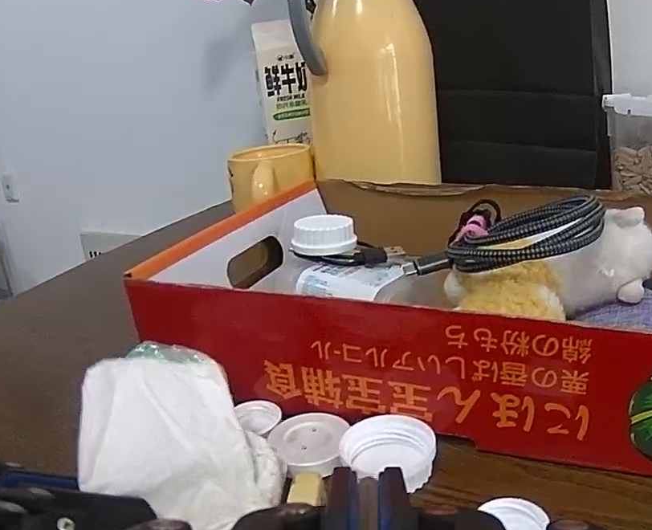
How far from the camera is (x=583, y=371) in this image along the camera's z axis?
213 mm

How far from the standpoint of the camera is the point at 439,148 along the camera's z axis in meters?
0.71

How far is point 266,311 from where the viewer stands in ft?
0.90

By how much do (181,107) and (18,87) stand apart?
2.244ft

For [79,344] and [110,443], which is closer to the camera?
[110,443]

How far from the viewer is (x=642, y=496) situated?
0.21 meters

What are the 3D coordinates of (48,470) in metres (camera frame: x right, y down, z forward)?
(-0.147, 0.102, 0.275)

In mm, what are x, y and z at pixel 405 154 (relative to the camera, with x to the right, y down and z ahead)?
(82, -117, 619)

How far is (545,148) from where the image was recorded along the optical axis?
2.077 feet

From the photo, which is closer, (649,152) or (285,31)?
(649,152)

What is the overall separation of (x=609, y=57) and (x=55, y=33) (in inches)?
47.97

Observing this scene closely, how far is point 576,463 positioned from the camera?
0.23m

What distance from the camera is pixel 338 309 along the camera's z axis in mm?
254

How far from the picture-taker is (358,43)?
1.899 feet

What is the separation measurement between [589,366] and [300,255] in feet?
0.68

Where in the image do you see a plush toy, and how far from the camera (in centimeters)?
(607, 252), 28.6 centimeters

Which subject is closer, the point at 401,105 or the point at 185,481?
the point at 185,481

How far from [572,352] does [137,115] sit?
1.15 m
